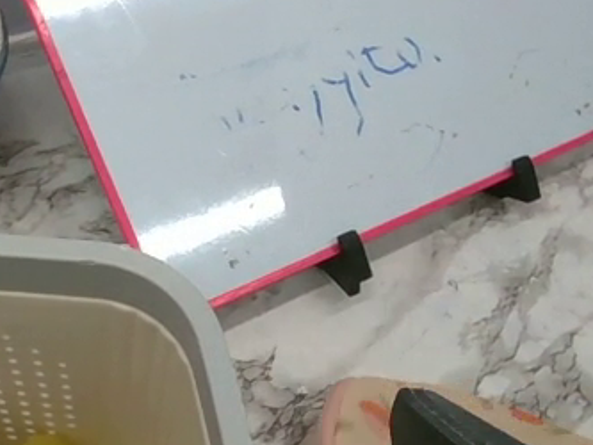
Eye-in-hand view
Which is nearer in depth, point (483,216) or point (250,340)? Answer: point (250,340)
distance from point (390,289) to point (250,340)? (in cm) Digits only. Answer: 10.2
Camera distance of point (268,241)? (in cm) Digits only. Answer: 45.7
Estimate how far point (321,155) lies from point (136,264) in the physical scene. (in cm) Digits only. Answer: 24.6
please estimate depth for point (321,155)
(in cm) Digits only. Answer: 48.4
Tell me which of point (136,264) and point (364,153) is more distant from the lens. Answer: point (364,153)
